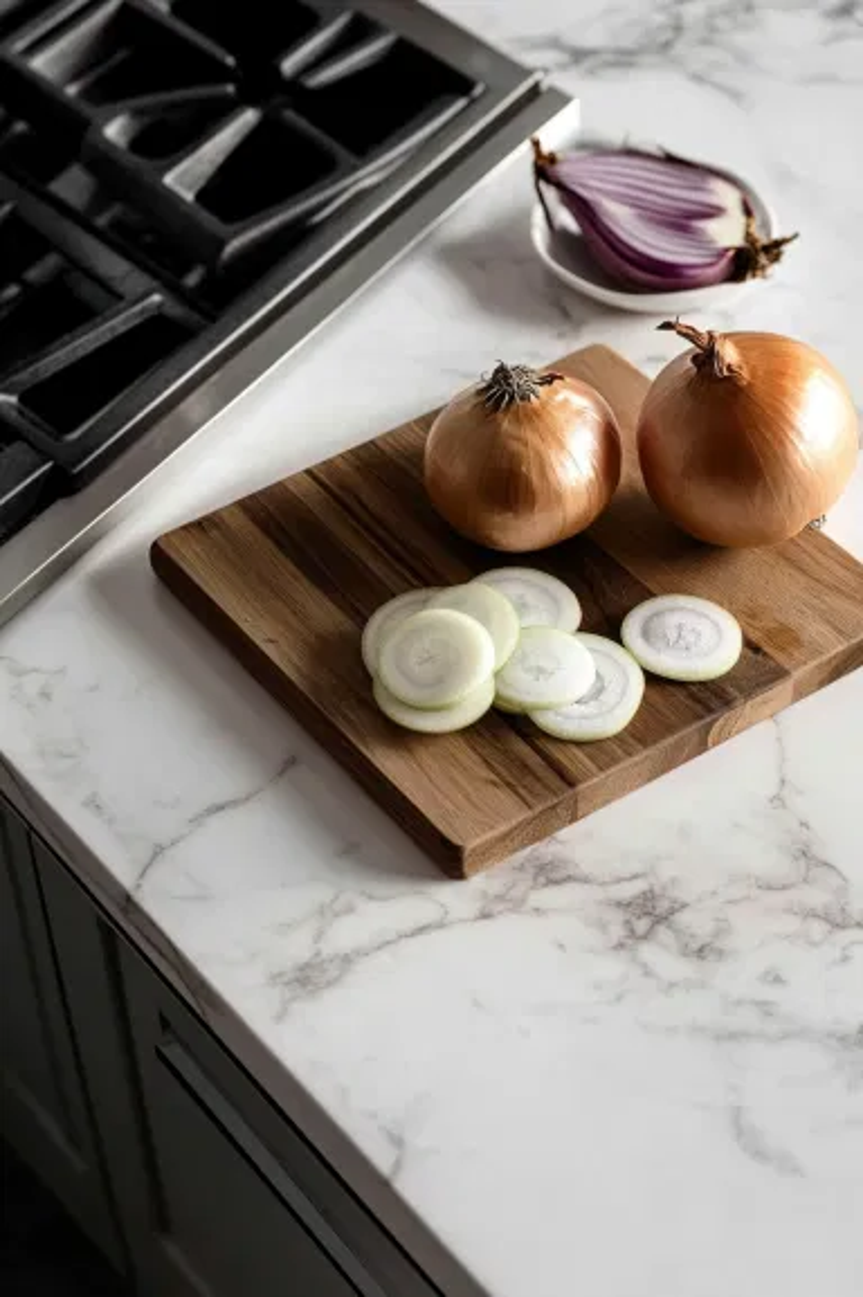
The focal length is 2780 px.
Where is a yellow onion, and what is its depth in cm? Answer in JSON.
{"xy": [522, 459], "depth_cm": 104.5}
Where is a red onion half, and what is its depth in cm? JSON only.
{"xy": [659, 219], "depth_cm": 118.4}
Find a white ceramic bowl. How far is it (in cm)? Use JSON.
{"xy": [603, 286], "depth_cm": 120.4}
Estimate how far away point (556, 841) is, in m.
1.02
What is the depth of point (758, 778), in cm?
103.6
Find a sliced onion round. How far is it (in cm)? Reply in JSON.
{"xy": [684, 637], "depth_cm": 104.4}
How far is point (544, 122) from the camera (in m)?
1.25
